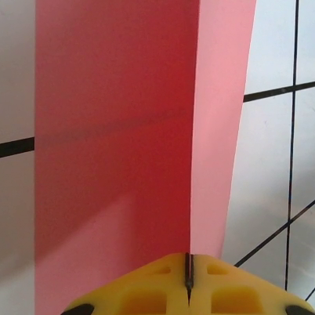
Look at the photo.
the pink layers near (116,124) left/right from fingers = Left: 2.6 cm.
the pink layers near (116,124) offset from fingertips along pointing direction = 3.6 cm.
